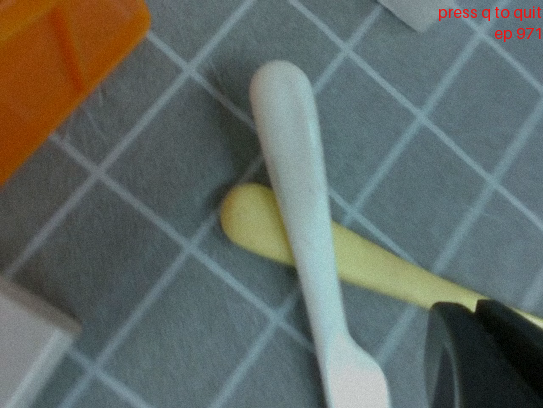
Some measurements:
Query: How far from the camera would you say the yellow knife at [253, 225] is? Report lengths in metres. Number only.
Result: 0.200
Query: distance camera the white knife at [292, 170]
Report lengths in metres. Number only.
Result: 0.197
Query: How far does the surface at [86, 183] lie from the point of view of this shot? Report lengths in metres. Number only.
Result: 0.192
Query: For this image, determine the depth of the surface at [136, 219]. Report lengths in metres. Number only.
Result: 0.194
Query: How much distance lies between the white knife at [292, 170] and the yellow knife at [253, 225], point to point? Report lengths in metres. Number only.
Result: 0.026
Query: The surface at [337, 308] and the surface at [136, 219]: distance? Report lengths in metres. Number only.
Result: 0.084
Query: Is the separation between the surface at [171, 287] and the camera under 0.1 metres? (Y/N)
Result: N.
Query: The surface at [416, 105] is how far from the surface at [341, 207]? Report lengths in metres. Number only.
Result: 0.059
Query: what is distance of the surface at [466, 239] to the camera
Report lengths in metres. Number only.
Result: 0.223
